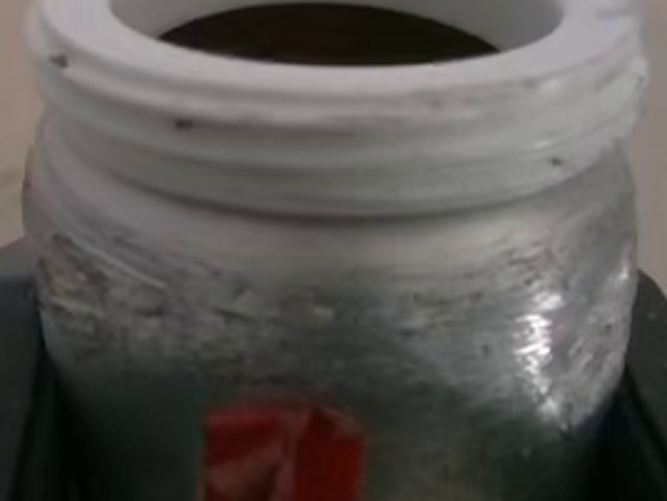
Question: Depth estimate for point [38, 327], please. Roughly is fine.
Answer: approximately 7 centimeters

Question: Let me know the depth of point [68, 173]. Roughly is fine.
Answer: approximately 6 centimeters

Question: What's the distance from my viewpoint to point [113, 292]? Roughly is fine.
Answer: approximately 6 centimeters

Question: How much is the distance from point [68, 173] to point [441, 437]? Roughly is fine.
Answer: approximately 3 centimeters

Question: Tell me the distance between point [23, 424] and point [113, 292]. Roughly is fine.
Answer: approximately 1 centimeter

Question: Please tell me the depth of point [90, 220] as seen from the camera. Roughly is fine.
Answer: approximately 6 centimeters

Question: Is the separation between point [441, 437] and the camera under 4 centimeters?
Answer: no

